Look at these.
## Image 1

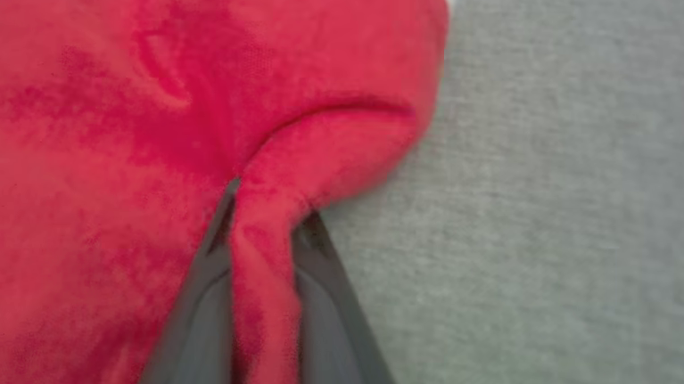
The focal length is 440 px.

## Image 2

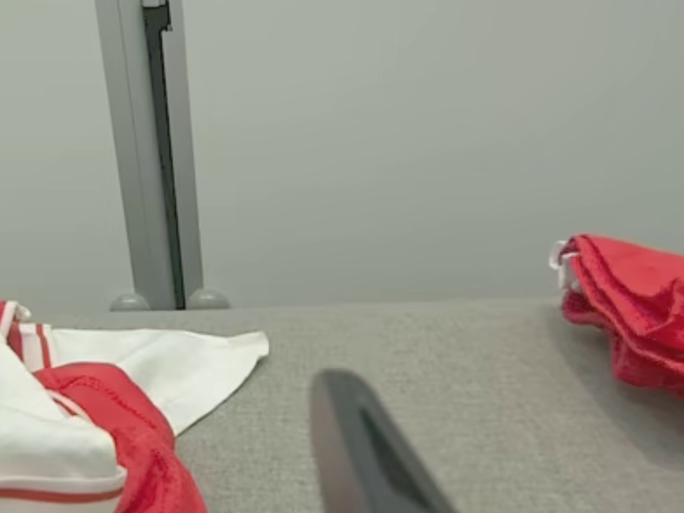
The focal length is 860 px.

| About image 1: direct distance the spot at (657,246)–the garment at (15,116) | 14.4 cm |
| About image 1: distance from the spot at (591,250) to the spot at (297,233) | 5.9 cm |
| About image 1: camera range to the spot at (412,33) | 10.2 cm |
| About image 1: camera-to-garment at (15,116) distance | 9.3 cm |
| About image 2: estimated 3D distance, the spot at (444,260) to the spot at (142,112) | 27.8 cm |
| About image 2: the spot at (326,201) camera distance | 72.2 cm |
